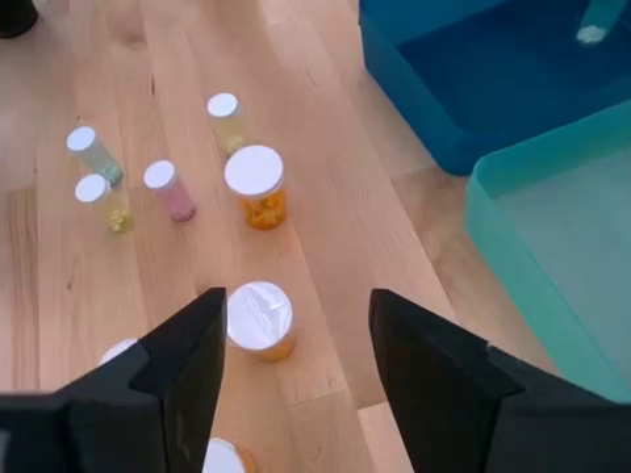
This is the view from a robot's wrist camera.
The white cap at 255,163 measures 4.4 cm across.
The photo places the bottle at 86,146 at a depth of 36.6 cm.
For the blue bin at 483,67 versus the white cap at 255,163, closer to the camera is the white cap.
